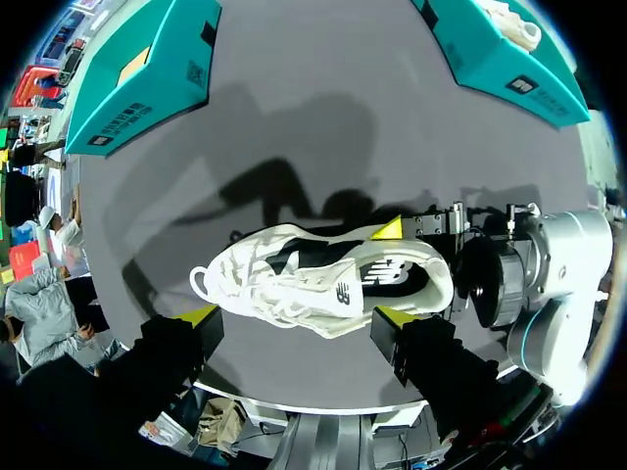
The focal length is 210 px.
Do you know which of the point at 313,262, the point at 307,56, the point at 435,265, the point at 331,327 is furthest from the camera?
the point at 307,56

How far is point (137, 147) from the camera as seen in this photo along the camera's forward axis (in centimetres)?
29.0

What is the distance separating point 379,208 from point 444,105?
0.189m

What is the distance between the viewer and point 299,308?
186 millimetres

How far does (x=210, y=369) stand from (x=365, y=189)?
0.483 meters

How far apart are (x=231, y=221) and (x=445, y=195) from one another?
29.9 centimetres

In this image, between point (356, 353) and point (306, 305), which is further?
point (356, 353)

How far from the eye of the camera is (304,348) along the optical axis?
0.996ft

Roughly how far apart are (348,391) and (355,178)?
15.01 inches

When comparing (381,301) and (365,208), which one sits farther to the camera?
(365,208)

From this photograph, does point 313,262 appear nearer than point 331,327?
No

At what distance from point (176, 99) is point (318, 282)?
1.084 feet

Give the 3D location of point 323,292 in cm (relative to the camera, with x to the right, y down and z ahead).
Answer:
(1.5, 4.9, 17.2)

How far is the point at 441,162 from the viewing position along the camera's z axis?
0.223 m

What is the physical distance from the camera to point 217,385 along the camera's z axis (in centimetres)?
37.5

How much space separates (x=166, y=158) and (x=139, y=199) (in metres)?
0.110

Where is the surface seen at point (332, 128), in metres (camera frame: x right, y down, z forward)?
(0.033, -0.135, 0.239)

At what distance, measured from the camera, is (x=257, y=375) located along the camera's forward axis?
33.8 cm

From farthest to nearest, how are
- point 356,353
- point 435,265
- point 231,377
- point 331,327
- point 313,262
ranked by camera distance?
point 231,377, point 356,353, point 313,262, point 331,327, point 435,265

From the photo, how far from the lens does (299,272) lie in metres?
0.186

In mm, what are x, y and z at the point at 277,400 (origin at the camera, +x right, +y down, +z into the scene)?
(-64, 372, 350)

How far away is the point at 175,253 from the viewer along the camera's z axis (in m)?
0.312

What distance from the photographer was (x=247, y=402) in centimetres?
37.7
